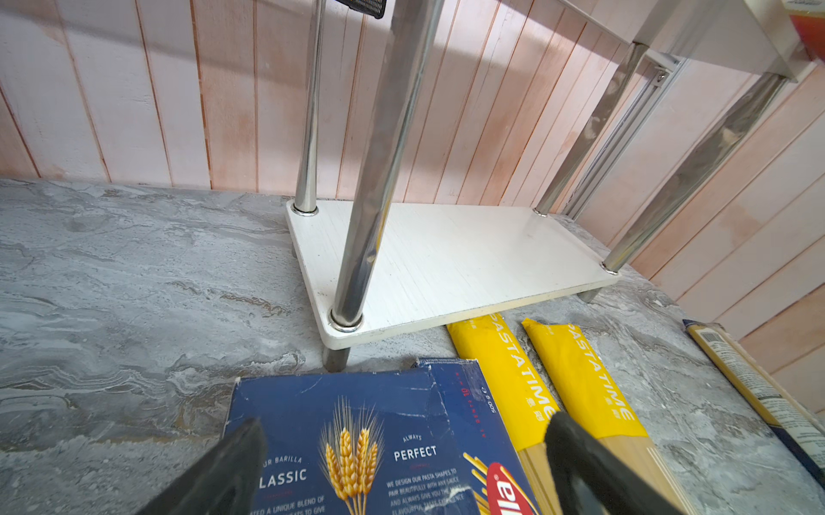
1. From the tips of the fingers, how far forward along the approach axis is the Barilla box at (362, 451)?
0.042 m forward.
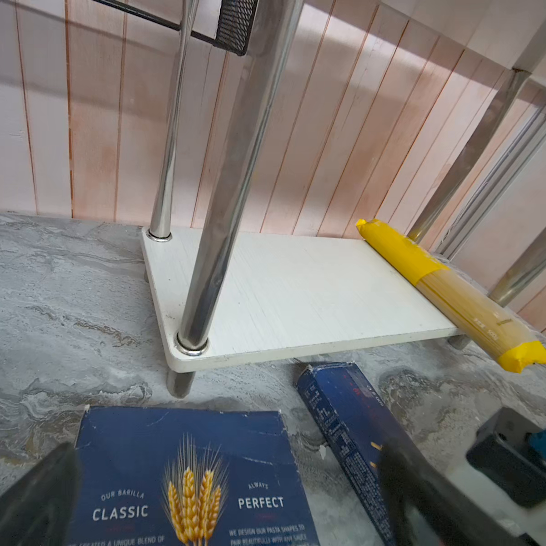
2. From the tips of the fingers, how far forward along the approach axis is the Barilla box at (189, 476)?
0.048 m forward.
